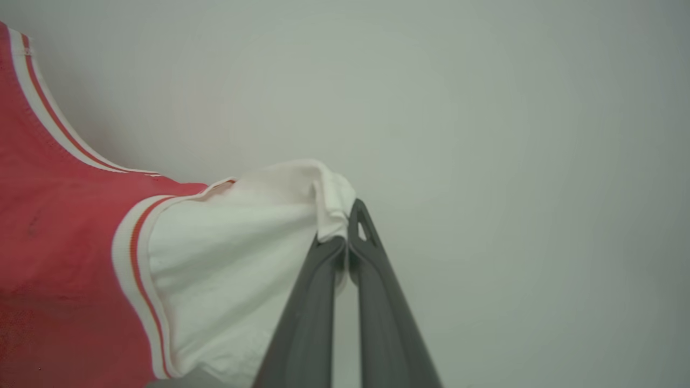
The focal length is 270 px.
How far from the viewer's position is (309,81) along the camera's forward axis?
280 mm

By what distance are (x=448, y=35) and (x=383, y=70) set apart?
69mm

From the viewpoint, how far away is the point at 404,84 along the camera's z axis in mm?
268

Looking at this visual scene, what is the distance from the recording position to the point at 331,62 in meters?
0.272

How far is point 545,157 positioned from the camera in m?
0.275

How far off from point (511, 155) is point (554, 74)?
86 mm

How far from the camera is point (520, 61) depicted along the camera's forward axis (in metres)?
0.251

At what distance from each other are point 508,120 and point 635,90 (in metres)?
0.126

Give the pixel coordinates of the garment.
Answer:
(60, 254)

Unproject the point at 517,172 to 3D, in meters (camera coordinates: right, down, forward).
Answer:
(0.190, -0.019, 0.283)

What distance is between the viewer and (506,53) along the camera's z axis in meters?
0.249

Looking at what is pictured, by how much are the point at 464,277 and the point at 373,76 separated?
0.264m

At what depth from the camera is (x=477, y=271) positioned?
324 millimetres

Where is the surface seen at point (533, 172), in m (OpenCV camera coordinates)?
(0.208, -0.019, 0.282)

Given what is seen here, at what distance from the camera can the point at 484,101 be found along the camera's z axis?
0.263 metres
